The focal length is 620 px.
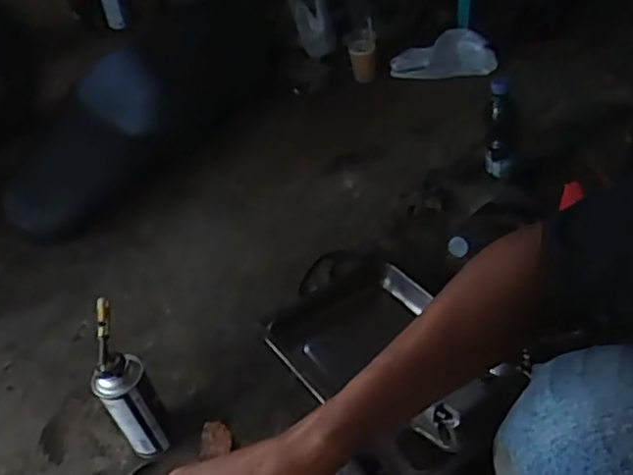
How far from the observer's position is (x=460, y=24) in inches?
57.46

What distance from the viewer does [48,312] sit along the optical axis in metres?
1.18

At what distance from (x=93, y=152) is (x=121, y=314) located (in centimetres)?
38.7

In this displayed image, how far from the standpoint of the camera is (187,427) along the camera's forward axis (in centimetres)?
94.5

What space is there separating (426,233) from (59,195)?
0.78 meters

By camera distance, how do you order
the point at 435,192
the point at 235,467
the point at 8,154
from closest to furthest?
the point at 235,467 → the point at 435,192 → the point at 8,154

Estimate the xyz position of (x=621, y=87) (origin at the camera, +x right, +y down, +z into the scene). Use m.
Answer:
(0.644, -0.316, 1.285)

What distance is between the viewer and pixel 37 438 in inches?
38.43

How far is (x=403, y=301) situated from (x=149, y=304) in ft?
1.58

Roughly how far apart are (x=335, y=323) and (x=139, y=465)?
354 mm

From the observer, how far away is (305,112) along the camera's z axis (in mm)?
1469

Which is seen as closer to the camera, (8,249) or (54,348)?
(54,348)

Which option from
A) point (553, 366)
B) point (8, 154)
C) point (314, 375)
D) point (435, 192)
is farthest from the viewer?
point (8, 154)

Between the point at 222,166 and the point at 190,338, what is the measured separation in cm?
45.8

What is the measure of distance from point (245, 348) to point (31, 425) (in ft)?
1.16

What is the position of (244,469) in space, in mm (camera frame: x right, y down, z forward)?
(-43, 140, 374)

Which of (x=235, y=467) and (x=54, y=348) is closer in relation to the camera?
(x=235, y=467)

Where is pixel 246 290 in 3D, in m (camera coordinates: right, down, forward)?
(-0.123, 0.094, 1.094)

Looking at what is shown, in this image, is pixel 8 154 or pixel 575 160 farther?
pixel 8 154

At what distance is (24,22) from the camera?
153.5cm

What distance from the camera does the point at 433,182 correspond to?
45.50 inches

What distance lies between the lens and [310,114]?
1.45m

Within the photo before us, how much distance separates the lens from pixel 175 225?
4.204ft
